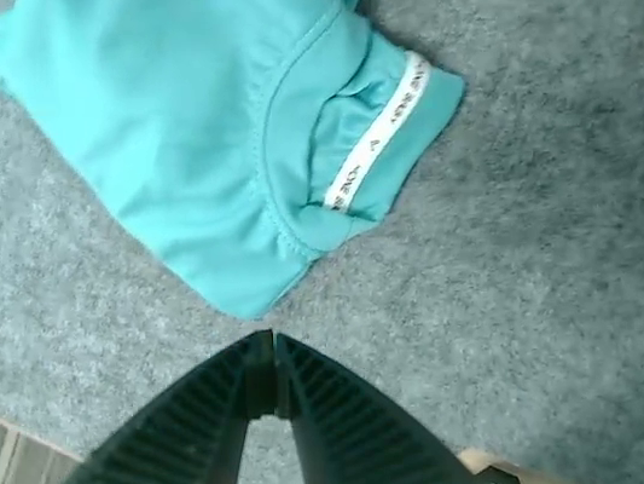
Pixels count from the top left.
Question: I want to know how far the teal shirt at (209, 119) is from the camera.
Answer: ~20.9 centimeters

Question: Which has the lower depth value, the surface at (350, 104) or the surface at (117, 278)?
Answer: the surface at (350, 104)

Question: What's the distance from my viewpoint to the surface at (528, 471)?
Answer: ~24.2 centimeters

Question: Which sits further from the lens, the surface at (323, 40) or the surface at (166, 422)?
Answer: the surface at (323, 40)

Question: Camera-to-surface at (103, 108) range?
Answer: ~20.3 centimeters

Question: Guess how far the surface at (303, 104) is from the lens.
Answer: ~21.3 centimeters

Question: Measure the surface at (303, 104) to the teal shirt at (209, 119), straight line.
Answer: ~3.7 centimeters

